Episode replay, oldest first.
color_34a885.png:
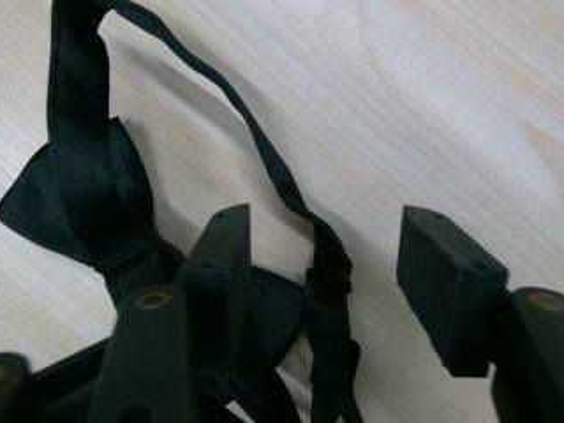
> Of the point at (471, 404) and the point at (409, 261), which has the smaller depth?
the point at (409, 261)
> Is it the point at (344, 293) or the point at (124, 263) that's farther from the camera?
the point at (344, 293)
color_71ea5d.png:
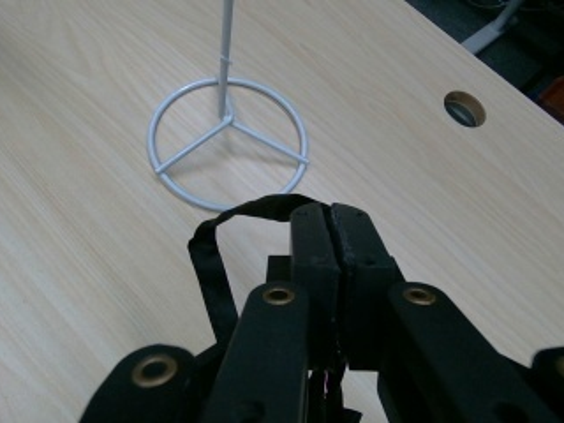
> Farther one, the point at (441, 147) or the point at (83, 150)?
the point at (441, 147)
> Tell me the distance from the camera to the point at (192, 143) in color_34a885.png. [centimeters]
13.1 centimetres
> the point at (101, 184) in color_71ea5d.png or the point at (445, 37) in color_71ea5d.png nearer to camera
the point at (101, 184) in color_71ea5d.png
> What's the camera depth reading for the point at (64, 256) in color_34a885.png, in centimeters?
13.2 centimetres
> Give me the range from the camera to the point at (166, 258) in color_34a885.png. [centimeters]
9.7 centimetres
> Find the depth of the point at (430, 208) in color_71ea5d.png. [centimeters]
34.6 centimetres
